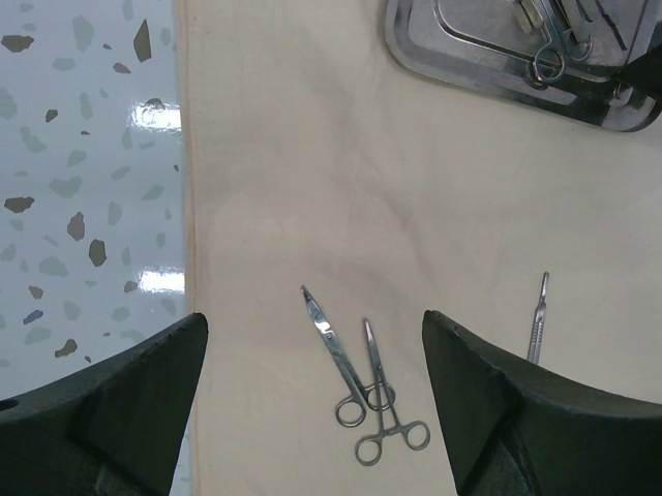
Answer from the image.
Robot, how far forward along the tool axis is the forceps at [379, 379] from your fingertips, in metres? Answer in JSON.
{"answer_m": 0.069}
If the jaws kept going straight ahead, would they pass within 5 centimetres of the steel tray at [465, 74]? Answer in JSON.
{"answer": false}
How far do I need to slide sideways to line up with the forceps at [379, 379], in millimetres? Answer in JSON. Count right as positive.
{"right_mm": 45}
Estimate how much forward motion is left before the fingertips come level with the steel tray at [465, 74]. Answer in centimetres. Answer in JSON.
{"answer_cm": 22.5}
